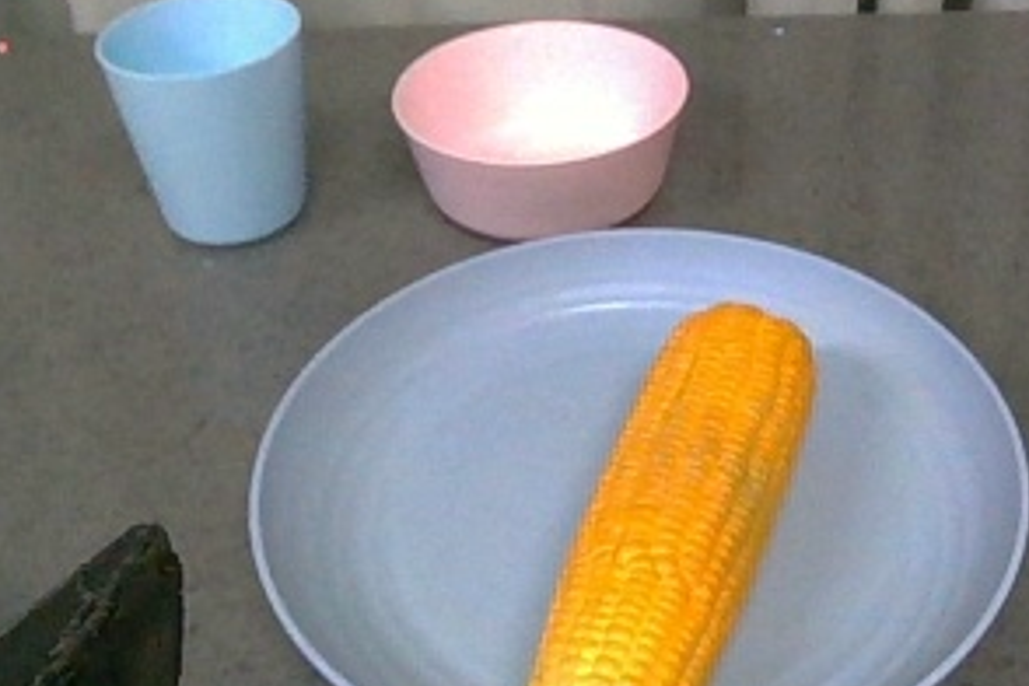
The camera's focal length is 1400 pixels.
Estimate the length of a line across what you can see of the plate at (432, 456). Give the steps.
Real size ≈ 21.4 cm
Opposite edges: (250, 511), (1027, 511)
Size in pixels = 1027 - 250 = 777 px
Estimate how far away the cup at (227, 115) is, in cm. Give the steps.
Real size ≈ 6.4 cm
Opposite edges: (124, 121), (302, 111)
Size in pixels = √((302 - 124)² + (121 - 111)²) = 178 px
Distance from the camera = focal length × real size / size in pixels = 1400 × 6.4 / 178 = 50.3 cm
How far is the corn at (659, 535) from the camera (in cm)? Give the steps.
Real size ≈ 4.5 cm
Opposite edges: (590, 508), (753, 573)
Size in pixels = √((753 - 590)² + (573 - 508)²) = 175 px
Distance from the camera = focal length × real size / size in pixels = 1400 × 4.5 / 175 = 36.0 cm
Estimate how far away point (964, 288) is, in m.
0.52
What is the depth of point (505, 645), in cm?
37.5
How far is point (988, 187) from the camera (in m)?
0.57
